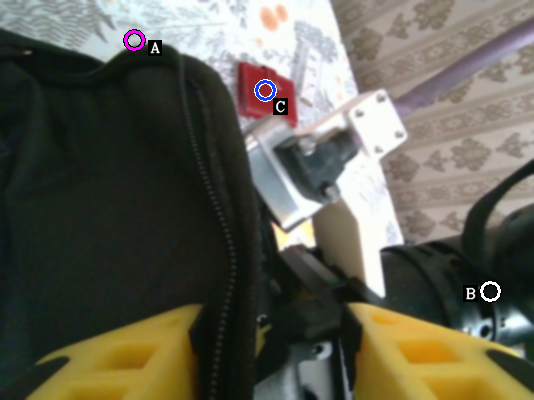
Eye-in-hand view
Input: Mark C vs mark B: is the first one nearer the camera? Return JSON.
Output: {"value": false}
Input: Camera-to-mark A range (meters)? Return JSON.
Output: {"value_m": 0.351}
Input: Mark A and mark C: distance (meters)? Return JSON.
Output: {"value_m": 0.178}
